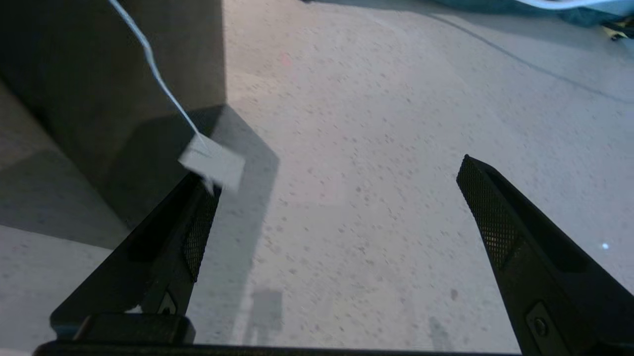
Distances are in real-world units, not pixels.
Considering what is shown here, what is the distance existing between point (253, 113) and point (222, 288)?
0.429ft

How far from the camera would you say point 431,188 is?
241 millimetres

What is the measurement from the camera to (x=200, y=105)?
0.203 metres

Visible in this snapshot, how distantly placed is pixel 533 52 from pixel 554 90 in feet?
0.209

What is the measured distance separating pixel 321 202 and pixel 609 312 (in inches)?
6.42

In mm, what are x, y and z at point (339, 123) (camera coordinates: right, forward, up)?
(15, 256, 46)

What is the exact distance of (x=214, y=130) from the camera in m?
0.236

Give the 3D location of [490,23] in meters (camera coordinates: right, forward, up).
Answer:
(0.206, 0.384, 0.191)

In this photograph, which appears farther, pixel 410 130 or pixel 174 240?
pixel 410 130

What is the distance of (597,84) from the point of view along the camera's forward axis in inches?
14.40

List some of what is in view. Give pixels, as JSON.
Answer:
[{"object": "small white paper tag", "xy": [212, 165]}]

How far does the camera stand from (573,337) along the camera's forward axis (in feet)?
0.210

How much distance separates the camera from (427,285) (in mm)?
202

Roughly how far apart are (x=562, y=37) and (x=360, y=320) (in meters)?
0.454

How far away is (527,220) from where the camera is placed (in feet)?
0.286

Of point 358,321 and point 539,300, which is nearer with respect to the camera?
point 539,300

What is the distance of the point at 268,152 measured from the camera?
0.230m

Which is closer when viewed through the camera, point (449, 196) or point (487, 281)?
point (487, 281)
